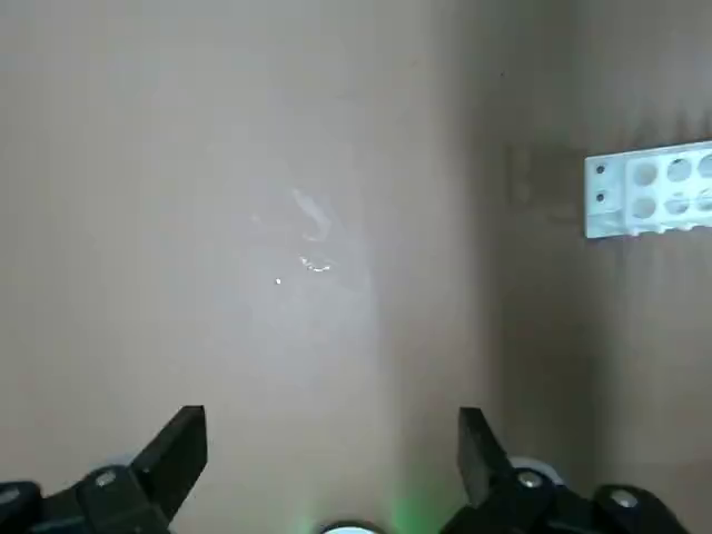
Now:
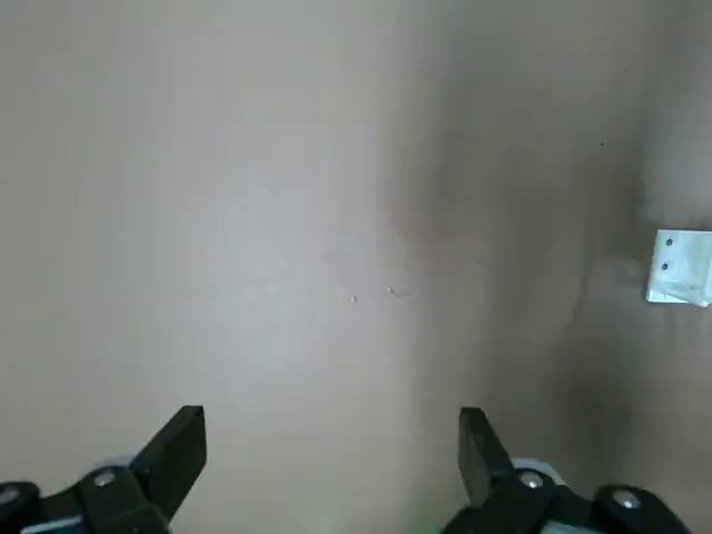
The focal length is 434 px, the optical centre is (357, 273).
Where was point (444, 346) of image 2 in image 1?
[375, 316]
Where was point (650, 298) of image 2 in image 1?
[589, 235]
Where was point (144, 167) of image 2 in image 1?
[50, 183]
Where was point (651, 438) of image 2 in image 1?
[619, 385]
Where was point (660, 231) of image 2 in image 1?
[587, 160]
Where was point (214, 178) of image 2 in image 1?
[115, 183]
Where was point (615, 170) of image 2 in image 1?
[523, 100]
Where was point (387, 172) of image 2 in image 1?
[279, 147]
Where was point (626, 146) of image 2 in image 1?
[530, 71]
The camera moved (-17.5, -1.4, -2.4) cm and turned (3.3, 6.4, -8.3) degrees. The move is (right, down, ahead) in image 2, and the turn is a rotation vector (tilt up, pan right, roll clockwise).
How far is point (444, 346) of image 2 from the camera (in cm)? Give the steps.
In image 1: (375, 316)
Lens distortion: small
With the camera's turn undone = (375, 316) rotated by (-3.3, -6.4, 8.3) degrees = (318, 340)
Disparity in x = 318 − 444 = -126 px
Pixels from centre = 318 − 357 = -39 px
Depth = (focal length × move right − pixels from centre × move ahead) ÷ disparity = (434 × (-17.5) − (-39) × (-2.4)) ÷ (-126) = (-7595 − 93.6) ÷ (-126) = -7688.6 ÷ (-126) = 61.0 cm
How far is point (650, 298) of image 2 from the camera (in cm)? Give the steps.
In image 1: (589, 235)
Lens distortion: small
With the camera's turn undone = (589, 235) rotated by (-3.3, -6.4, 8.3) degrees = (531, 290)
Disparity in x = 531 − 650 = -119 px
Pixels from centre = 531 − 357 = 174 px
Depth = (focal length × move right − pixels from centre × move ahead) ÷ disparity = (434 × (-17.5) − 174 × (-2.4)) ÷ (-119) = (-7595 − (-417.6)) ÷ (-119) = -7177.4 ÷ (-119) = 60.3 cm
